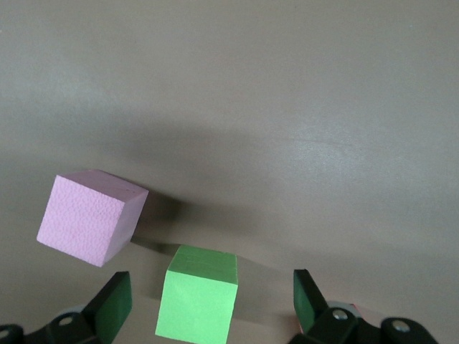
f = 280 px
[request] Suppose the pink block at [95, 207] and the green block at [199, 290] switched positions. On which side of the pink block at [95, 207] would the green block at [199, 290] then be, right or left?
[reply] left
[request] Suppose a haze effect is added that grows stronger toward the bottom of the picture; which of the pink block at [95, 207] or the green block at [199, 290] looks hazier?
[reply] the green block
